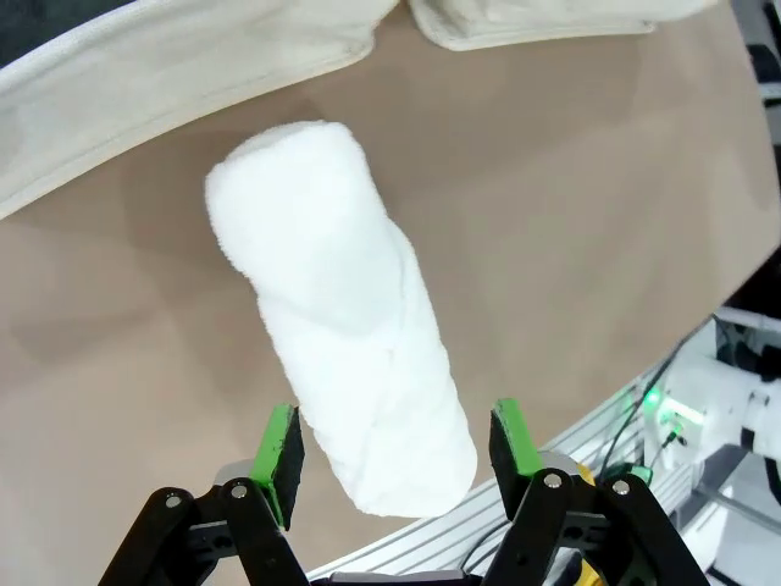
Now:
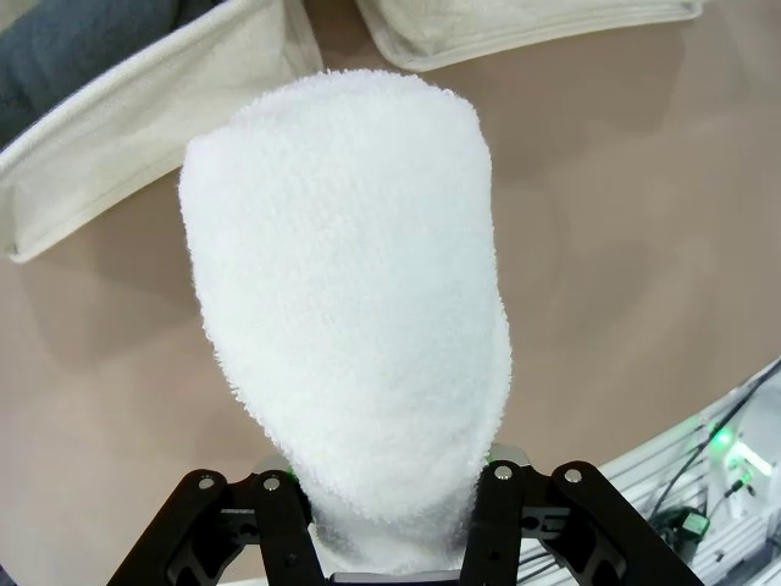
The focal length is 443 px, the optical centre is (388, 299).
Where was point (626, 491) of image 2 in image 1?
[577, 451]
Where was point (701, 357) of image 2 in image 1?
[659, 311]
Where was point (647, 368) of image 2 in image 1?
[623, 321]
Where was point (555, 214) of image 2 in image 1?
[558, 186]
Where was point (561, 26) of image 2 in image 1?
[569, 29]
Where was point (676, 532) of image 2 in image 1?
hidden
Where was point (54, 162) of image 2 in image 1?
[124, 61]
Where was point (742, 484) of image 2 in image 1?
[675, 435]
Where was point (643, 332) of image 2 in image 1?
[620, 290]
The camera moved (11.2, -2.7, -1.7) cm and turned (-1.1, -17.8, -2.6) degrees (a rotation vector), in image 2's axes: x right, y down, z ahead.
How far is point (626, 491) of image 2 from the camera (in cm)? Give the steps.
In image 1: (577, 451)
Lens distortion: too large to triangulate
Depth ≈ 48.3 cm
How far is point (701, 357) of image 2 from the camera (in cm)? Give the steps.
In image 1: (659, 311)
Lens distortion: too large to triangulate
Depth ≈ 29.7 cm
